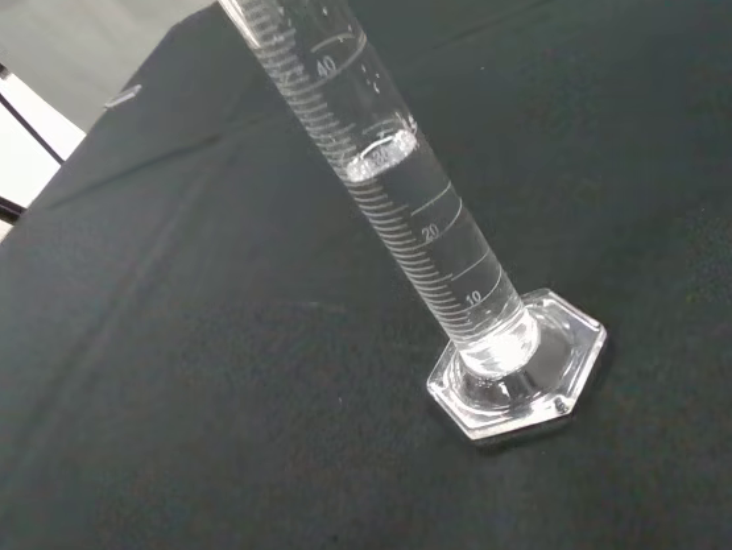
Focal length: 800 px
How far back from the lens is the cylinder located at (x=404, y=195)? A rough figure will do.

0.22 m

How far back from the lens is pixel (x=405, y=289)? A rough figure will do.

0.34 m

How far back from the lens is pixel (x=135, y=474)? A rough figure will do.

0.35 m

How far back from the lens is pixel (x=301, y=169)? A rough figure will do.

0.47 m

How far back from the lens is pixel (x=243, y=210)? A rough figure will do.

0.48 m

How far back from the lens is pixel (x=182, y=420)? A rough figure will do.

0.36 m

